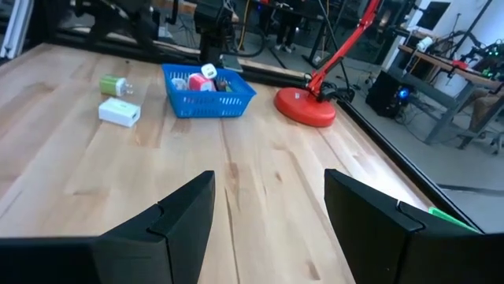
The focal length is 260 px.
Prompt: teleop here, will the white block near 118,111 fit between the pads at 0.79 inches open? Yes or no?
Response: no

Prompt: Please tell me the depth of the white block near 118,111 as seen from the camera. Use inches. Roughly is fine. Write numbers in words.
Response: fifteen inches

